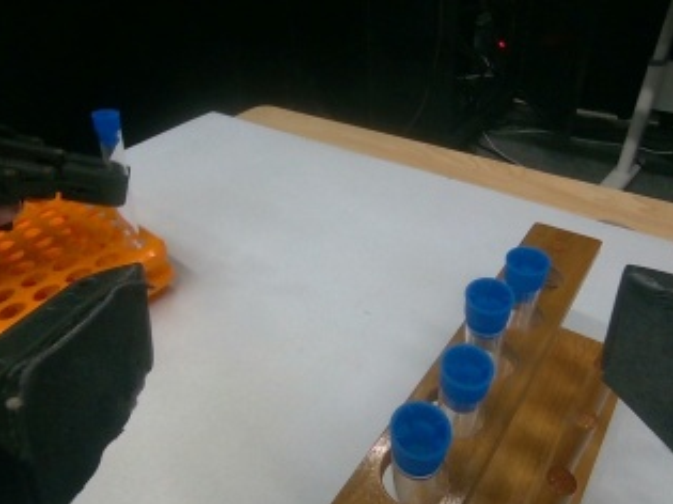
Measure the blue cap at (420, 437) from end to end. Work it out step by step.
Actual size ≈ 1.9 cm
Edge pixels: (420, 402), (420, 477)
Apparent size = 477 - 402 = 75 px
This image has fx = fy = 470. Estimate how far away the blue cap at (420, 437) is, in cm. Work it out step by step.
Depth = focal length · actual size / apparent size = 470 · 1.9 / 75 = 11.9 cm
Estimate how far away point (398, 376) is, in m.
0.288
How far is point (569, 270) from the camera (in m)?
0.226
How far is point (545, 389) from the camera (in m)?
0.253
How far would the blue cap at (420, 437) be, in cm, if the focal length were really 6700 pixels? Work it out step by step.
Depth = focal length · actual size / apparent size = 6700 · 1.9 / 75 = 169.7 cm
